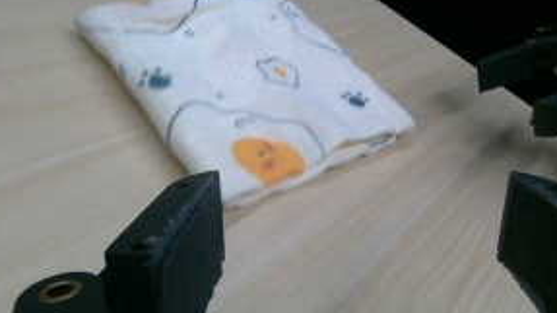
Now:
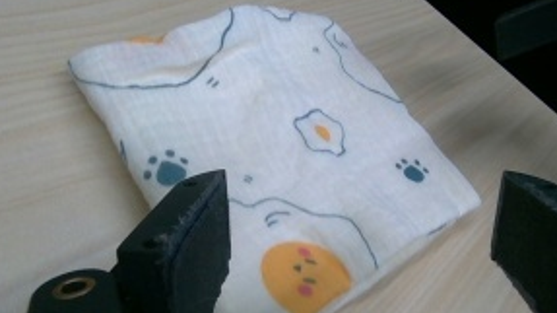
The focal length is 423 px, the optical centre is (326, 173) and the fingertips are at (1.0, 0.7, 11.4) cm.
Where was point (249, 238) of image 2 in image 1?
[222, 131]
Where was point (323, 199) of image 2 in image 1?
[280, 111]
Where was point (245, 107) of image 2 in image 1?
[216, 50]
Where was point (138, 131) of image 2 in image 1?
[133, 56]
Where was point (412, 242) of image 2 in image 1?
[355, 142]
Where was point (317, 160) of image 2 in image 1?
[275, 88]
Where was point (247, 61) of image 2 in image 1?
[216, 20]
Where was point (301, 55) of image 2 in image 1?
[261, 20]
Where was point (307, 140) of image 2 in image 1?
[267, 75]
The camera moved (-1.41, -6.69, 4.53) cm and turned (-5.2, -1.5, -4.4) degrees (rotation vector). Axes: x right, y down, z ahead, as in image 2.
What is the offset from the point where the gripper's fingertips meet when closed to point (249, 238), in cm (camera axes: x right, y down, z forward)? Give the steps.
In image 1: (222, 131)
Lens distortion: small
Without the rotation = (222, 131) rotated by (5.2, 1.5, 4.4) degrees = (237, 85)
Parallax in y = 85 - 238 = -153 px
Pixels from centre = 85 - 173 = -88 px
Depth = (focal length · move down - pixels from centre · move ahead) / parallax = (423 · (-6.69) - (-88) · 4.53) / (-153) = (-2829.87 - (-398.64)) / (-153) = -2431.23 / (-153) = 15.9 cm
Right of the camera = (x - centre x) · depth / focal length = (249 - 326) · 15.9 / 423 = -2.9 cm
Down from the camera = (y - centre y) · depth / focal length = (238 - 173) · 15.9 / 423 = 2.4 cm
Offset = (right, down, depth) - fingertips = (-2.9, 2.4, 15.9) - (1.0, 0.7, 11.4) = (-3.9, 1.7, 4.5) cm
Between the fingers? no
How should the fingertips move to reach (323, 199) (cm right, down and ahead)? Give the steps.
In image 1: (280, 111)
Lens distortion: small
Without the rotation = (280, 111) rotated by (5.2, 1.5, 4.4) degrees = (297, 68)
Parallax in y = 68 - 199 = -131 px
Pixels from centre = 68 - 173 = -105 px
Depth = (focal length · move down - pixels from centre · move ahead) / parallax = (423 · (-6.69) - (-105) · 4.53) / (-131) = (-2829.87 - (-475.65)) / (-131) = -2354.22 / (-131) = 18.0 cm
Right of the camera = (x - centre x) · depth / focal length = (323 - 326) · 18.0 / 423 = -0.1 cm
Down from the camera = (y - centre y) · depth / focal length = (199 - 173) · 18.0 / 423 = 1.1 cm
Offset = (right, down, depth) - fingertips = (-0.1, 1.1, 18.0) - (1.0, 0.7, 11.4) = (-1.1, 0.4, 6.6) cm
Between the fingers? no
